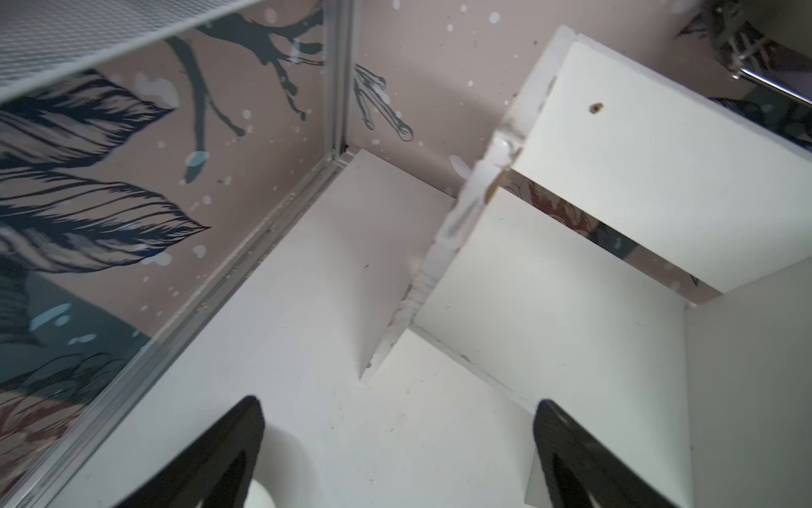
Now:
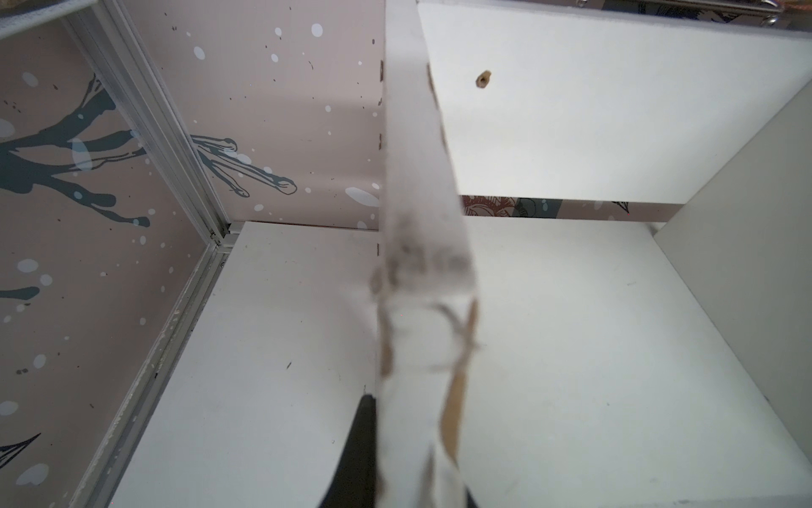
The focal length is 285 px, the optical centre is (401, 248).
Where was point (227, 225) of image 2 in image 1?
[346, 146]
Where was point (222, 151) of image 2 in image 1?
[372, 86]
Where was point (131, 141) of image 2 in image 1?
[320, 53]
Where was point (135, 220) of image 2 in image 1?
[299, 112]
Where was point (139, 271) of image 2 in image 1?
[287, 151]
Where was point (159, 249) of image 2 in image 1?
[302, 141]
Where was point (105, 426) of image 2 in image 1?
[233, 247]
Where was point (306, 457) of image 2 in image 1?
[363, 331]
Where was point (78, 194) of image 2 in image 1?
[283, 78]
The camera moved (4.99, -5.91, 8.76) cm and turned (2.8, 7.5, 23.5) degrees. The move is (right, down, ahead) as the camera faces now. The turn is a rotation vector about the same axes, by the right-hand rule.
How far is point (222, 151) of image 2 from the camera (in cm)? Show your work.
Same point in image 1: (372, 86)
Lens distortion: small, but non-square pixels can throw off triangulation
Depth by eye ≈ 43.8 cm
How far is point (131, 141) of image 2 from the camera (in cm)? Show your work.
Same point in image 1: (320, 53)
Lens distortion: small, but non-square pixels can throw off triangulation
Depth by eye ≈ 36.7 cm
